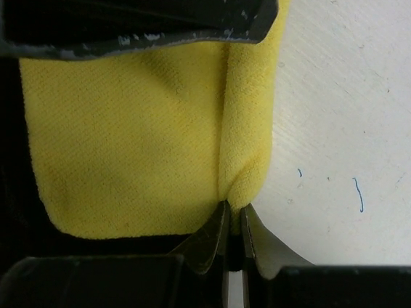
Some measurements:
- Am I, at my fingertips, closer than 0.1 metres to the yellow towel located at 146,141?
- Yes.
